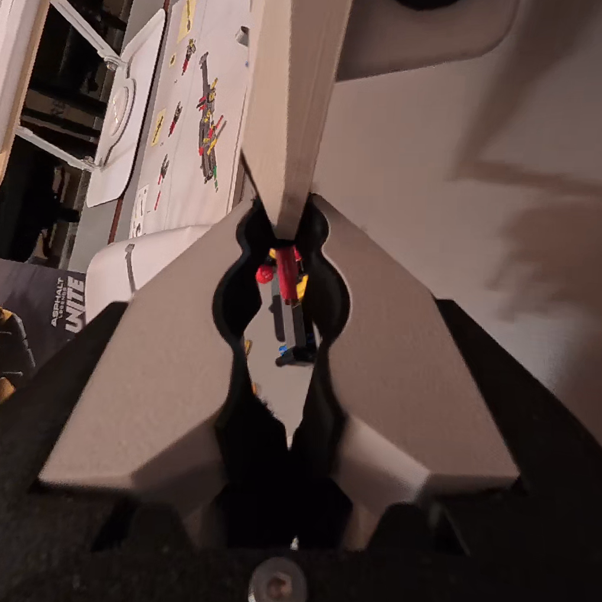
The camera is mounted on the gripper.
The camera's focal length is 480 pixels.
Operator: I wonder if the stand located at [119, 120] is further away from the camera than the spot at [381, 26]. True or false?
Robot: True
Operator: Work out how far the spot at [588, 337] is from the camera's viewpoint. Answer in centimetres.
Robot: Around 13.7 centimetres.
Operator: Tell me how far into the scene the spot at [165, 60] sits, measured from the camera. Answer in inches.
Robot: Maybe 18.2 inches.
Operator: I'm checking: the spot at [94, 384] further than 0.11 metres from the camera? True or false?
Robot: False
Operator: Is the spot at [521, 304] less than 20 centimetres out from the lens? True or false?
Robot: True
